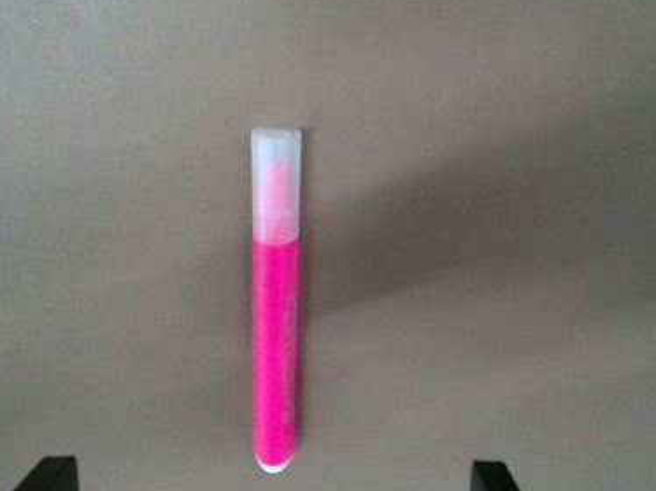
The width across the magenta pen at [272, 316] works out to 1.7 centimeters.
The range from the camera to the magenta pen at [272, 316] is 23.8 centimeters.
